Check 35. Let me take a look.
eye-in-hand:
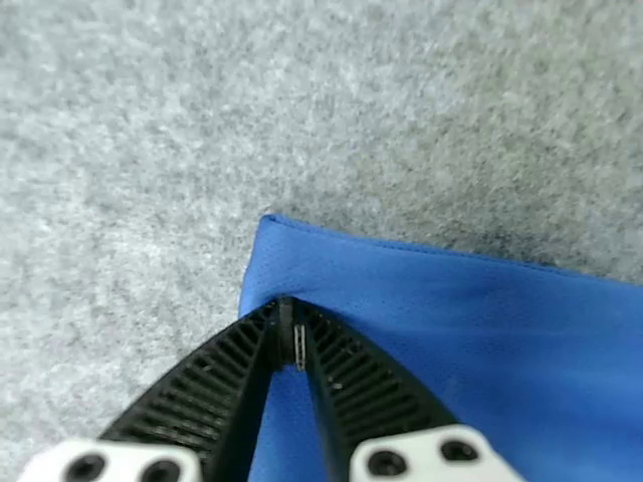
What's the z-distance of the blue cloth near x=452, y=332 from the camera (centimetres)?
about 13.4 cm
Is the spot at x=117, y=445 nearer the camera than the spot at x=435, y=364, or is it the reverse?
the spot at x=117, y=445
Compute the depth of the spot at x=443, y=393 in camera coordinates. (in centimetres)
about 13.8 cm
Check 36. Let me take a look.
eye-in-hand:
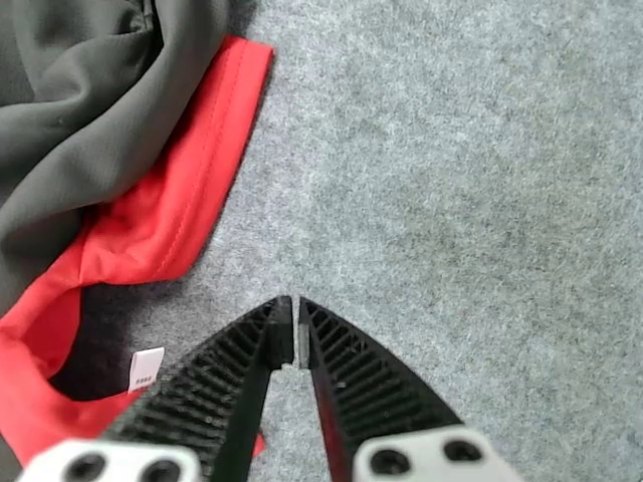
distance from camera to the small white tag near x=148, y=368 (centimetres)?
about 16.6 cm
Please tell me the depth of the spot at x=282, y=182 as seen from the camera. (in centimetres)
about 18.9 cm
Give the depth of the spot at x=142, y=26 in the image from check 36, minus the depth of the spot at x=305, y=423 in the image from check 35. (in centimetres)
3.2 cm
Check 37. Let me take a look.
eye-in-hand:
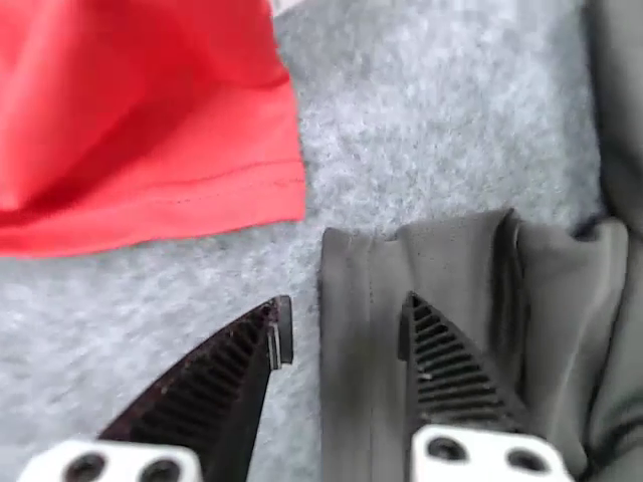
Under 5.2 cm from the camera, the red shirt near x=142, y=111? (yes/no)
no
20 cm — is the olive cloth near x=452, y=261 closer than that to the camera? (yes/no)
yes
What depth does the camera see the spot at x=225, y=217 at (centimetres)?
about 13.6 cm
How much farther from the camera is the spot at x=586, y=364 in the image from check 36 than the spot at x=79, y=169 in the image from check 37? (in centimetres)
6.4 cm
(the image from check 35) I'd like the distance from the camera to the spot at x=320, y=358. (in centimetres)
about 10.3 cm
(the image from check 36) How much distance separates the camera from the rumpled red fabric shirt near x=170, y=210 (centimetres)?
about 17.4 cm
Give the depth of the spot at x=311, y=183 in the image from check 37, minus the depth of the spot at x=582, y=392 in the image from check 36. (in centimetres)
-4.6 cm
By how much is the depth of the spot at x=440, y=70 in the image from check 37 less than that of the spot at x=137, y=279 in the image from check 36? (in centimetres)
2.6 cm
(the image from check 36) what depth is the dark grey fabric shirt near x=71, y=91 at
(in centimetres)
about 16.3 cm
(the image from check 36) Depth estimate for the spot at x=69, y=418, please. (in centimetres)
about 13.9 cm
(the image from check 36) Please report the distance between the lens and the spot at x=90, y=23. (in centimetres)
about 16.7 cm
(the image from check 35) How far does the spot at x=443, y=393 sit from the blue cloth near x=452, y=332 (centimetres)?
about 1.9 cm
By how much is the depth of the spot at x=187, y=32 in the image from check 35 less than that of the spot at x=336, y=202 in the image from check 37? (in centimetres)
3.6 cm
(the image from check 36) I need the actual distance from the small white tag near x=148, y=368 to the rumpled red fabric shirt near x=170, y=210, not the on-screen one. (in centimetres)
about 5.8 cm
